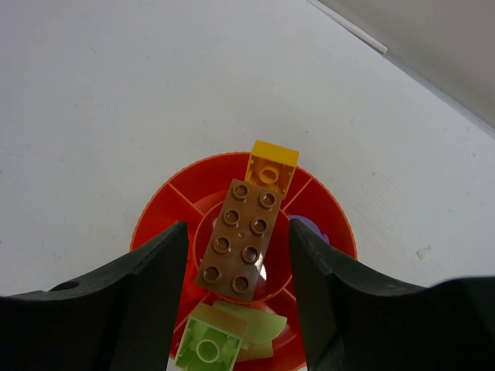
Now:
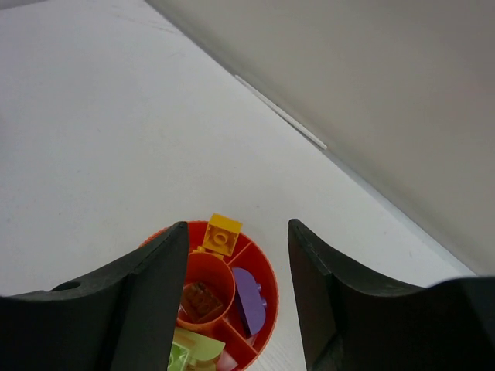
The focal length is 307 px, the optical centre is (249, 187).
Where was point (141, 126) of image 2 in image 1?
[147, 40]
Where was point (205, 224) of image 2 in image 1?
[246, 156]
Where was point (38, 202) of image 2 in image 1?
[32, 145]
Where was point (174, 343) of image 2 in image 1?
[219, 329]
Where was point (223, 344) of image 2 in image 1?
[284, 319]
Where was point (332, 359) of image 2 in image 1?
on the gripper
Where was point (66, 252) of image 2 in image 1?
[73, 204]
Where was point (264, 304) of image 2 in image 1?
hidden
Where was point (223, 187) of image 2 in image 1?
[259, 110]
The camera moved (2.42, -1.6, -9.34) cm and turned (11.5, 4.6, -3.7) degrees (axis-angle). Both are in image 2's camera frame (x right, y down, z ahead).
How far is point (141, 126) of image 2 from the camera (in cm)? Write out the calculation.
In image 1: (147, 40)
Lens distortion: small
With the camera's turn undone = (147, 40) rotated by (-11.5, -4.6, 3.7) degrees = (135, 100)
Parallax in y = 100 − 126 = -26 px
Pixels from centre = 100 − 187 = -87 px
Depth = (focal length × move down − pixels from centre × move ahead) / parallax = (307 × (-1.6) − (-87) × (-9.34)) / (-26) = (-491.2 − 812.58) / (-26) = -1303.78 / (-26) = 50.1 cm
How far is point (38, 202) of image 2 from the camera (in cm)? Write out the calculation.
In image 1: (32, 145)
Lens distortion: small
With the camera's turn undone = (32, 145) rotated by (-11.5, -4.6, 3.7) degrees = (-3, 191)
Parallax in x = -3 − 38 = -41 px
Pixels from centre = -3 − 249 = -252 px
Depth = (focal length × move right − pixels from centre × move ahead) / parallax = (307 × 2.42 − (-252) × (-9.34)) / (-41) = (742.94 − 2353.68) / (-41) = -1610.74 / (-41) = 39.3 cm
